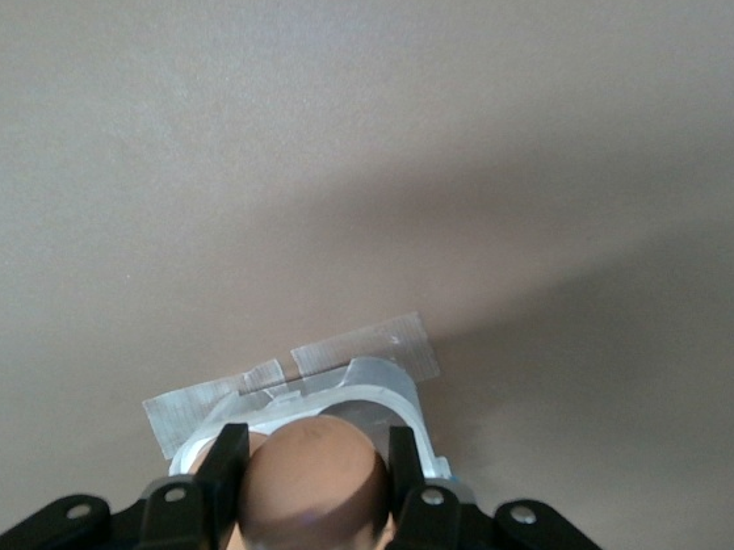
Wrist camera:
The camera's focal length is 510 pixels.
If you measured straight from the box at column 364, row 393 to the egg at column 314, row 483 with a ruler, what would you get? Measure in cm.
5.9 cm.
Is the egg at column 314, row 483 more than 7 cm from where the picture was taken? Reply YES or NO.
YES.
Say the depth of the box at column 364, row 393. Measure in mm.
186 mm.
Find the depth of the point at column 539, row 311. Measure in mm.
208 mm.
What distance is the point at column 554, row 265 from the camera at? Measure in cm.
20.3 cm.
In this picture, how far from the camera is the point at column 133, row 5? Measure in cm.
18.7 cm.
